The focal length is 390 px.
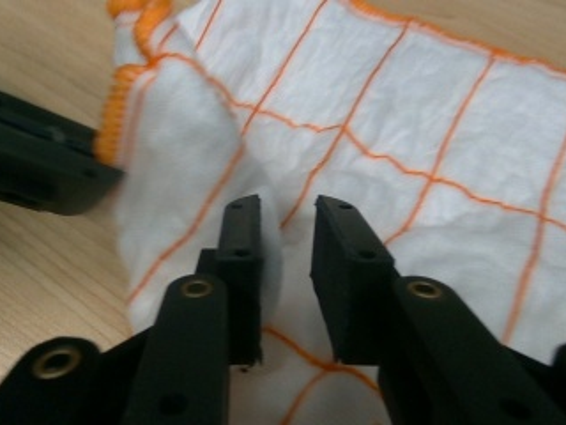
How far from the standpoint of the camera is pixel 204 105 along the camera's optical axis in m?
0.09

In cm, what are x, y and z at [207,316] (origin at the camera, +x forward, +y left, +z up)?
(6.2, 1.2, -1.7)

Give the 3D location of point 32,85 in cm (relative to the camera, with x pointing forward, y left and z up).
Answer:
(17.3, 12.0, 6.1)

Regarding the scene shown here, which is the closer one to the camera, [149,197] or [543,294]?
[149,197]

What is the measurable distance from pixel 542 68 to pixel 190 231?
0.21 metres

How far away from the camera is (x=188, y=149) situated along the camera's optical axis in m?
0.10

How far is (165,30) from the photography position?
102mm

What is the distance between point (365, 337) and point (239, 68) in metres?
0.15

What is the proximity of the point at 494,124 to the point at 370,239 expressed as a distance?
0.458ft

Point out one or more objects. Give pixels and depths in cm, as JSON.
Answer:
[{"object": "cloth", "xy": [441, 114], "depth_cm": 18.7}]

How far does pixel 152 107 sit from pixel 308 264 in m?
0.07

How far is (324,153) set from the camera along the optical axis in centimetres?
16.9

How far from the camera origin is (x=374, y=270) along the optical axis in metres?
0.08

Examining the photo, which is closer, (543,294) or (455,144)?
(543,294)

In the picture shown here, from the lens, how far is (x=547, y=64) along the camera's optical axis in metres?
0.21

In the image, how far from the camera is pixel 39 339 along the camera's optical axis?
0.12 metres

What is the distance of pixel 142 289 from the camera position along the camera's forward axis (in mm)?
110

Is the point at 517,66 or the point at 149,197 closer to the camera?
the point at 149,197
